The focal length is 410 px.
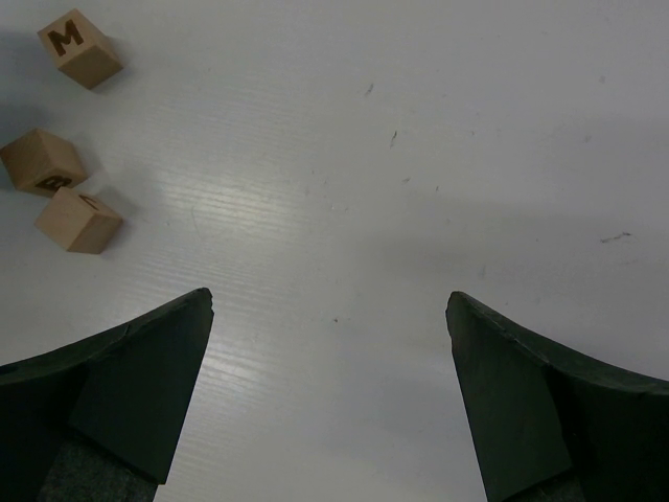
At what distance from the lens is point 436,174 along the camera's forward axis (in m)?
0.259

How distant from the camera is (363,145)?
264 mm

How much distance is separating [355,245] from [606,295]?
0.154m

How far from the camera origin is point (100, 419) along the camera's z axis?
0.275 feet

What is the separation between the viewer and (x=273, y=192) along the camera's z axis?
0.874ft

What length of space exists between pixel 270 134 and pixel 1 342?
0.752 ft

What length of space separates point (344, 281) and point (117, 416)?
0.177m

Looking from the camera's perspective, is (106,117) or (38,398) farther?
(106,117)

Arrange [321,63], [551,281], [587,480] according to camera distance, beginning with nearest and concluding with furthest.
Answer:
[587,480]
[551,281]
[321,63]

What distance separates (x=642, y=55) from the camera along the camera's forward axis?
253 millimetres

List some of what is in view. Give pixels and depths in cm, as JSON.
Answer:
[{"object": "table", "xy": [418, 157], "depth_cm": 26.0}]

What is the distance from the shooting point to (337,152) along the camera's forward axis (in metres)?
0.265

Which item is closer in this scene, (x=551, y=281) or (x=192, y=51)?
(x=551, y=281)

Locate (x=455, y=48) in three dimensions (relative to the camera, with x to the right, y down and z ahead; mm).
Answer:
(72, -129, 263)

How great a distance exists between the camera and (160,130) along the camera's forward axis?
27.6 cm

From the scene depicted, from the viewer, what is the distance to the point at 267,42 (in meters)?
0.274

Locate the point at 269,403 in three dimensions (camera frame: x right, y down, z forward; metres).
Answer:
(-0.046, 0.097, 0.257)

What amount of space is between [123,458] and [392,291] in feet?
0.603
